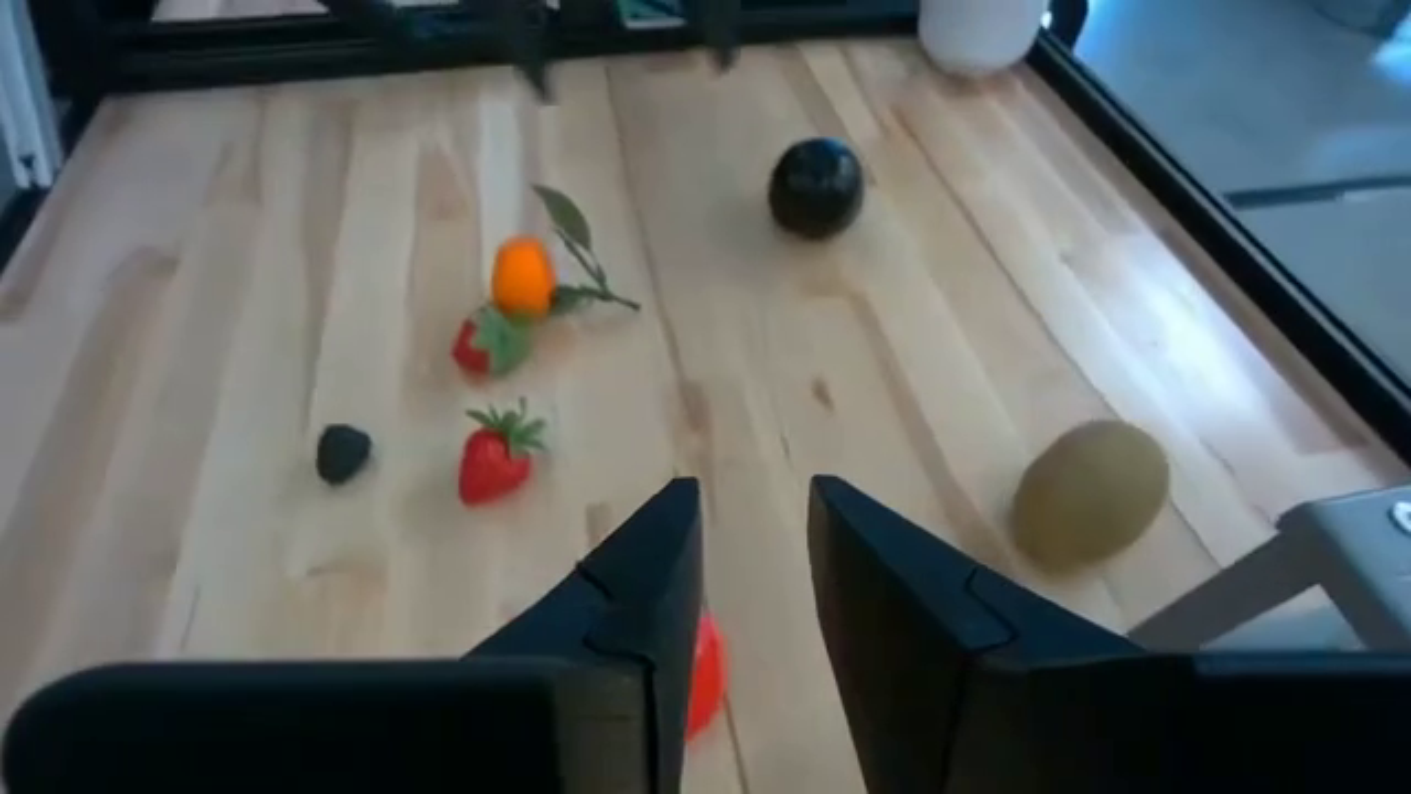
Need depth of the brown kiwi from the camera. No need to be exact.
Answer:
I'd estimate 295mm.
I'm trying to figure out if the dark round plum seen at (816, 179) or the strawberry seen at (497, 462) is closer to the camera. Which?
Answer:
That's the strawberry.
Quick check: width of the dark round plum seen at (816, 179)? No need to be exact.
Answer:
Somewhere near 55mm.
How long do you think the brown kiwi is? No need to be exact.
Answer:
I'd guess 73mm.
